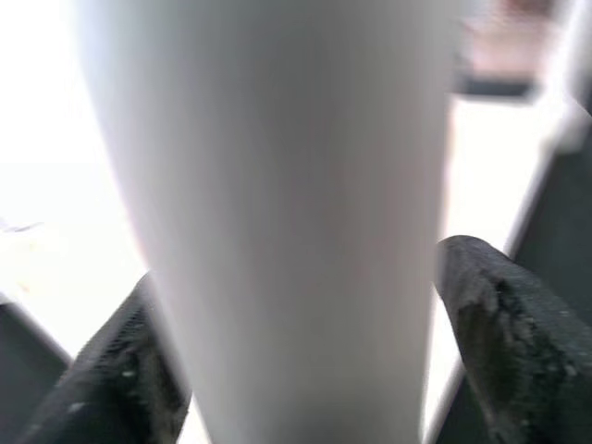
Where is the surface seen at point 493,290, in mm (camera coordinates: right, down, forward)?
(36, 13, 68)

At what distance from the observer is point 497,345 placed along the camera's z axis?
66mm

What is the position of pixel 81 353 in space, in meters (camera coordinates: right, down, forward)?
(-0.035, 0.023, 0.062)

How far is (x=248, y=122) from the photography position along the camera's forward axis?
0.142ft

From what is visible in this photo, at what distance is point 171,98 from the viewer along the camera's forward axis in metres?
0.045

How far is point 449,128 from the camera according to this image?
55mm

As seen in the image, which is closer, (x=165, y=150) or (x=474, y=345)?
(x=165, y=150)

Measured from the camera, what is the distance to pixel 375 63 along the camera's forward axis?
0.041m

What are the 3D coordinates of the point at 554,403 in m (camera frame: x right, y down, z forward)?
(0.039, 0.028, 0.056)

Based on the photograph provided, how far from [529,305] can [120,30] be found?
71mm

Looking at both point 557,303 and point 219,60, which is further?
point 557,303

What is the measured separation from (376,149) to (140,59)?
0.097ft

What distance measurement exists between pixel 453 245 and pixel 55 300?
31.5cm

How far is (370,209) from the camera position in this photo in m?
0.048

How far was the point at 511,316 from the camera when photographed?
0.063 m

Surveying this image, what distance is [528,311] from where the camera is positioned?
0.061 m

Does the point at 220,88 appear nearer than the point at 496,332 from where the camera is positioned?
Yes

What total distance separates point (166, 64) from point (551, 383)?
70mm

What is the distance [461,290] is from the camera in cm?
7.7

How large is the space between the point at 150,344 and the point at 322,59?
53mm

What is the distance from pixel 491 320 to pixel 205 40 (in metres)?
0.065
